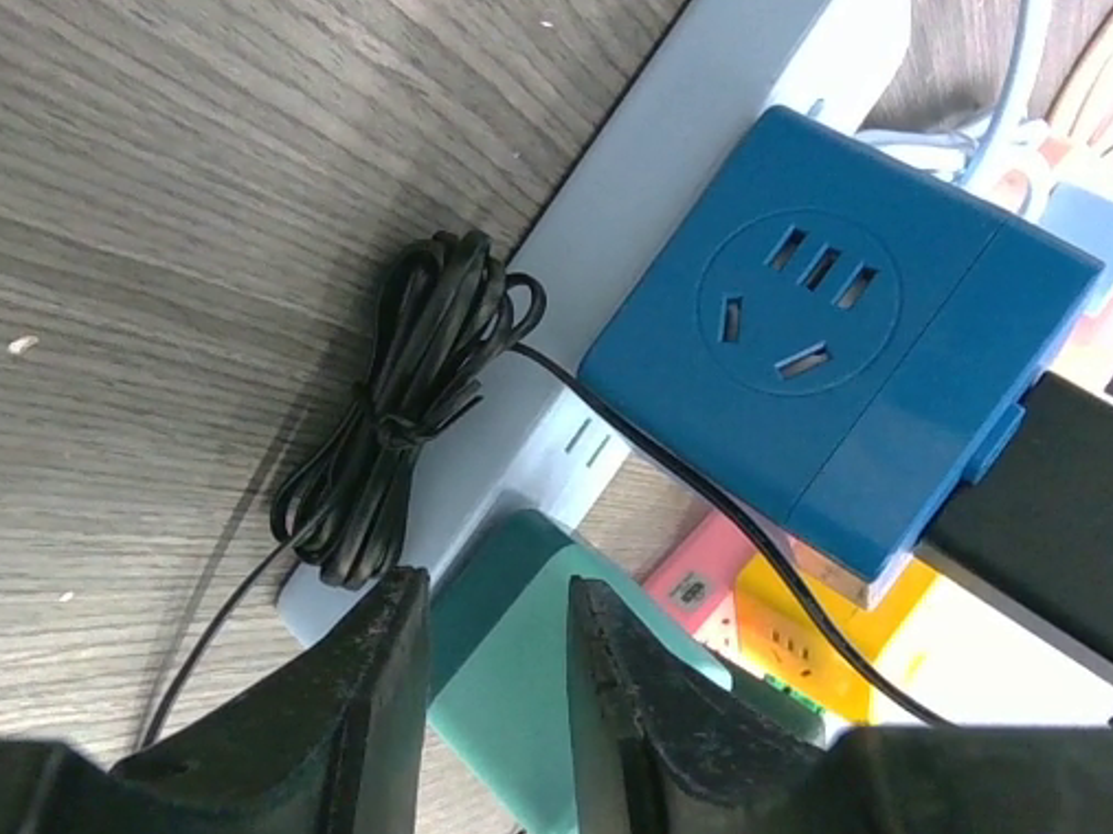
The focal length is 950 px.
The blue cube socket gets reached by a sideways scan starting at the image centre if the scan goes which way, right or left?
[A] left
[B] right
[B]
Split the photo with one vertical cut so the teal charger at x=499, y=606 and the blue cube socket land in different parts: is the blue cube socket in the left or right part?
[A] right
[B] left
[A]
